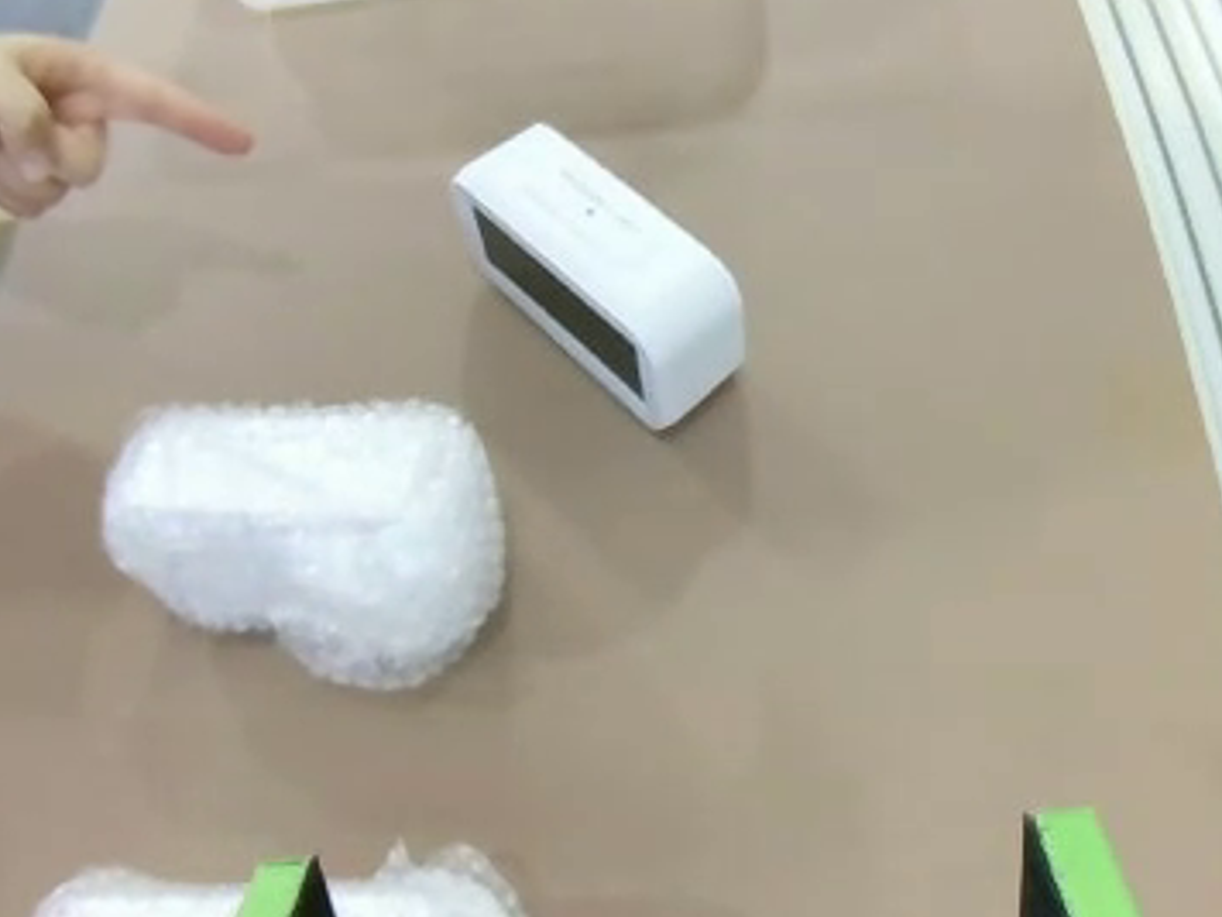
From the image, estimate how long the bare smooth white clock really is. Give it in inches.
5.5 inches.

Tell me how far into the scene the bare smooth white clock sits, measured from the camera. Give it in inches.
18.7 inches.

